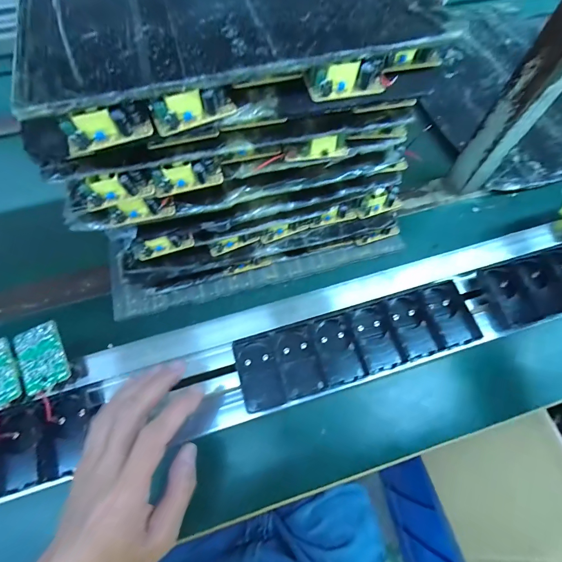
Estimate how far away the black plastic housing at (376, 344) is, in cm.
34.4
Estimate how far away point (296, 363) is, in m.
0.329
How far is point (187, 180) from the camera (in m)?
0.294
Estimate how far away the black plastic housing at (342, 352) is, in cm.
34.1
